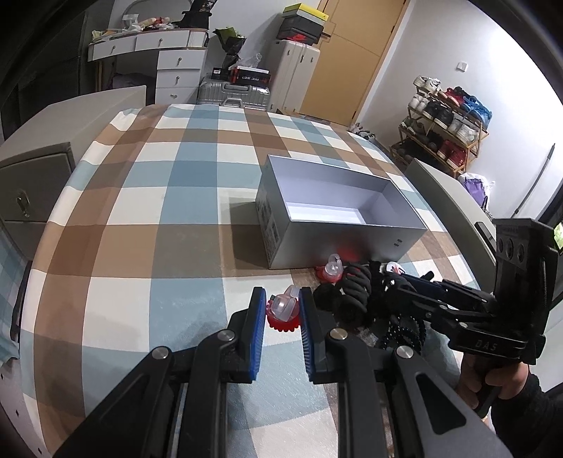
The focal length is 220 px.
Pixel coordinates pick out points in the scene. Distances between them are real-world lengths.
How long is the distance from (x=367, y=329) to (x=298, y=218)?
14.6 centimetres

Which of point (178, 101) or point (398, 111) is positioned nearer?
point (178, 101)

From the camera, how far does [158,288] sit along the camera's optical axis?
155 mm

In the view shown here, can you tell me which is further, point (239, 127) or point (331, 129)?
point (331, 129)

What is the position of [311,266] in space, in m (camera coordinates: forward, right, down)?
(0.214, 0.029, 0.026)

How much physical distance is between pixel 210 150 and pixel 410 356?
0.346 m

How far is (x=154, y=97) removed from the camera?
120.3 cm

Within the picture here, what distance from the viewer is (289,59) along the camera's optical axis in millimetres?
1145

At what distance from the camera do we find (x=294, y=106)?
1490mm

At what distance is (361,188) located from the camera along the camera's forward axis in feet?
0.899

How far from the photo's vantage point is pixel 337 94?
1916mm

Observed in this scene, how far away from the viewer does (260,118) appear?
1.495ft

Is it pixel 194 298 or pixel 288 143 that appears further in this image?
pixel 288 143

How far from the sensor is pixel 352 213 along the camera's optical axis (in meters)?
0.295

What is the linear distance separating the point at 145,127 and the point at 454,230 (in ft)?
2.329

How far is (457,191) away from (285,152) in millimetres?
557

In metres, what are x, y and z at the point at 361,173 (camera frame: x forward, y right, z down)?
(0.254, 0.101, -0.085)
